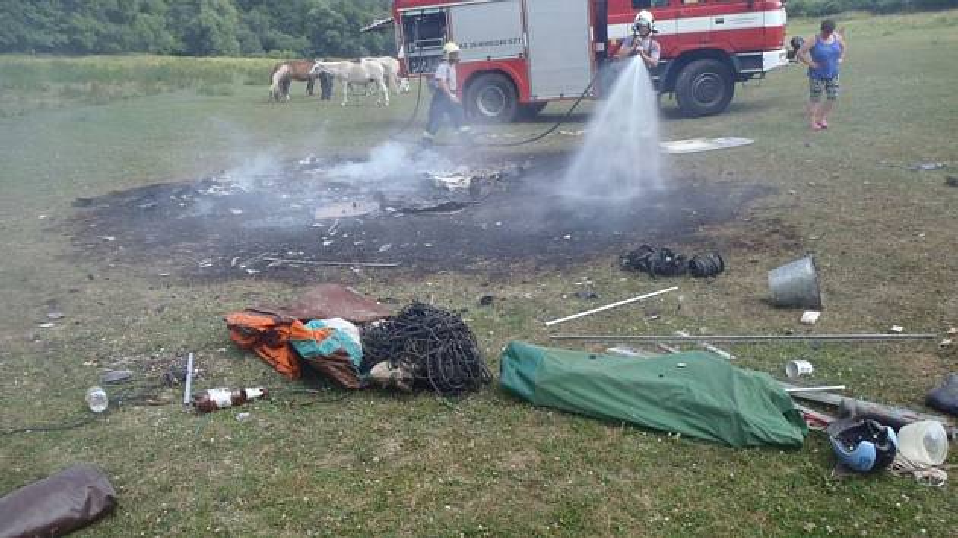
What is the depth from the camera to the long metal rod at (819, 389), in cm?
407.8
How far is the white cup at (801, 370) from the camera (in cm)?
427.7
